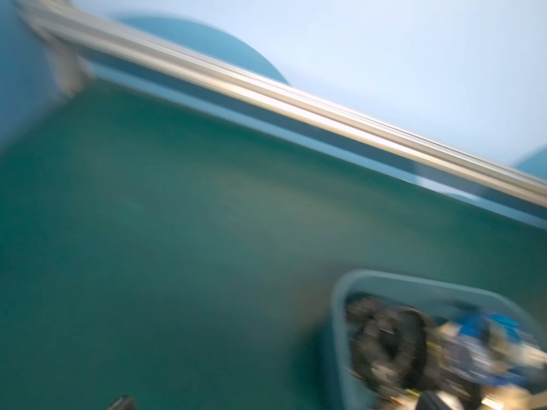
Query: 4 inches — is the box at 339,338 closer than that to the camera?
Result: No.
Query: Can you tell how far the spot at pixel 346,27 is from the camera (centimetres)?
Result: Estimated at 40.0 centimetres.
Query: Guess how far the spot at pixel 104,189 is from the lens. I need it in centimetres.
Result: Roughly 32.3 centimetres from the viewpoint.
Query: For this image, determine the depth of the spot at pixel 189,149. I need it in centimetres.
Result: 40.4 centimetres or so.
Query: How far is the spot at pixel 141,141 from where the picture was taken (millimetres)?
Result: 389 millimetres.
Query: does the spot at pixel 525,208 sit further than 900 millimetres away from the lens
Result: No.
